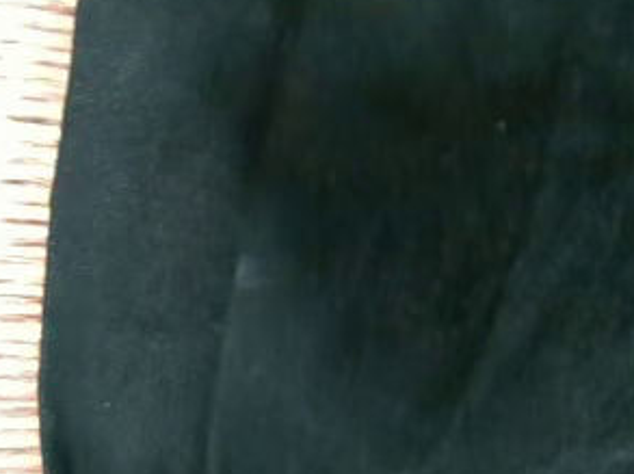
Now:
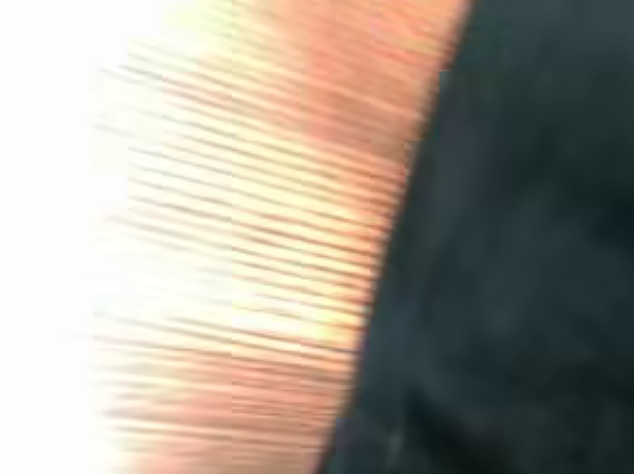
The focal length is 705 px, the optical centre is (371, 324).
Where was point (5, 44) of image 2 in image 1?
out of view
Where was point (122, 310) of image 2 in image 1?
out of view
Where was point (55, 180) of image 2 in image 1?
out of view
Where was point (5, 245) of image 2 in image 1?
out of view
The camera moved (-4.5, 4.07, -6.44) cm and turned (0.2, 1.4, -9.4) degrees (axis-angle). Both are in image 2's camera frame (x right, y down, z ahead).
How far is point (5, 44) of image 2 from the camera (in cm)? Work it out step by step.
Same point in image 1: out of view, so can't triangulate
Depth by eye ≈ 12.4 cm
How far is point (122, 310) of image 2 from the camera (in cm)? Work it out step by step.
Same point in image 1: out of view, so can't triangulate
Depth by eye ≈ 14.5 cm
